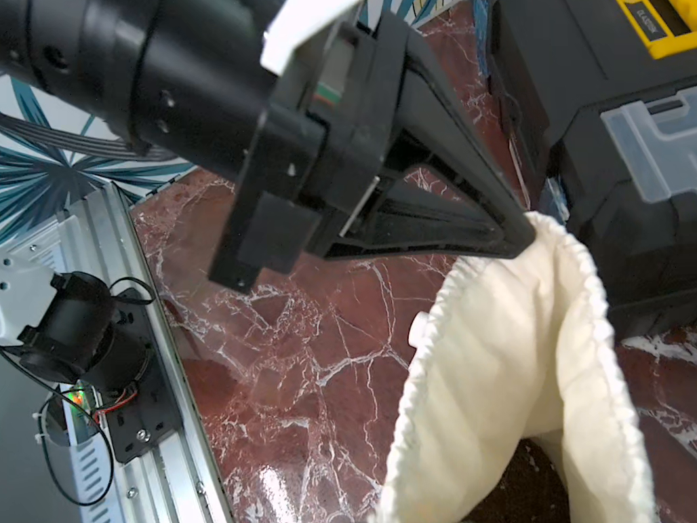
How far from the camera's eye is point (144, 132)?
0.142 meters

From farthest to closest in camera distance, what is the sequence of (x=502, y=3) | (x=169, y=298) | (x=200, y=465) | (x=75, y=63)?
(x=169, y=298) > (x=200, y=465) > (x=502, y=3) > (x=75, y=63)

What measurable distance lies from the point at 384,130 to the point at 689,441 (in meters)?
0.399

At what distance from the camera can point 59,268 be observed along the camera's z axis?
2.263 ft

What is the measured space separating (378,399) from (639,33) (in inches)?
14.72

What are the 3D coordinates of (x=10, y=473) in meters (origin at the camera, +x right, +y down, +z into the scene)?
(-0.364, 0.218, 0.543)

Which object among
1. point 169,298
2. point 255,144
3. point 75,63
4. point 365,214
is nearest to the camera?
point 255,144

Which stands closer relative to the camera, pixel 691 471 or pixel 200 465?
pixel 691 471

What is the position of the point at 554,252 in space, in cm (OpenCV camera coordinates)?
(8.1, -0.3, 16.9)

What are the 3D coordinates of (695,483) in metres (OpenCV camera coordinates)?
(0.282, 0.169, 0.328)

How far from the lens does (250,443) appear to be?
47.3cm

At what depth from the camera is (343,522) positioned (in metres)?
0.405

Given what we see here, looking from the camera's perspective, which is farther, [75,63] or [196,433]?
[196,433]

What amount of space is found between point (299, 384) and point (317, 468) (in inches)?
3.29

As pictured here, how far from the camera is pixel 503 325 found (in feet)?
0.571

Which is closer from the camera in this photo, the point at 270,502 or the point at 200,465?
the point at 270,502

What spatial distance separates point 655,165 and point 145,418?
1.724 ft

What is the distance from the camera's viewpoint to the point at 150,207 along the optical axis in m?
0.708

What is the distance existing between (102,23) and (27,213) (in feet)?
2.416

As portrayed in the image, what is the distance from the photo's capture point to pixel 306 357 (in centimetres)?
50.2

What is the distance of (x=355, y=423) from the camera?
17.56 inches

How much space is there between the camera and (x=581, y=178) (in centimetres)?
30.6

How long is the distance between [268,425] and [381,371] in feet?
0.415
